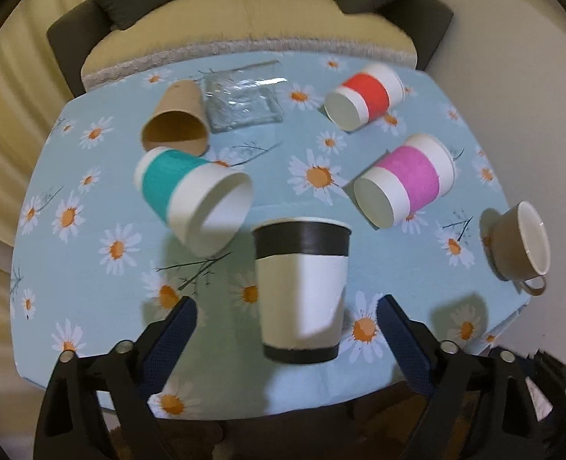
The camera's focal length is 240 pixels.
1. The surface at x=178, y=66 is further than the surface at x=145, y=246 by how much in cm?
10.7
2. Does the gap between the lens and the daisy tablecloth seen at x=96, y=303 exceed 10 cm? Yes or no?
Yes
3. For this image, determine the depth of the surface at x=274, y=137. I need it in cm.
25.4
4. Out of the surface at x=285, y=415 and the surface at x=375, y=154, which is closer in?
surface at x=285, y=415
